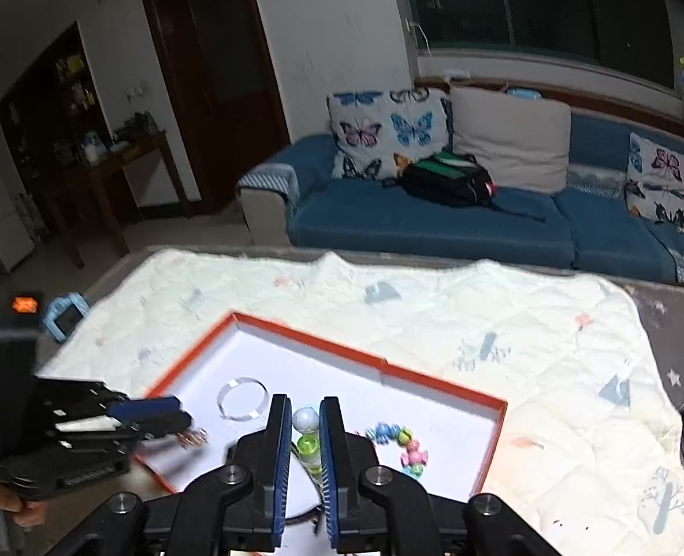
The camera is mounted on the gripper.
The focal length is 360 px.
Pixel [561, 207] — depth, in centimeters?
about 131.8 cm

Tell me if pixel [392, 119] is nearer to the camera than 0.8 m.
no

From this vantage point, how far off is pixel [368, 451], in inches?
about 3.5 in

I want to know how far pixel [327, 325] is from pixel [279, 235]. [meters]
about 1.132 m

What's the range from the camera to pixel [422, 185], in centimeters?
about 145.6 cm

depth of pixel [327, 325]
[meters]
about 0.394 m

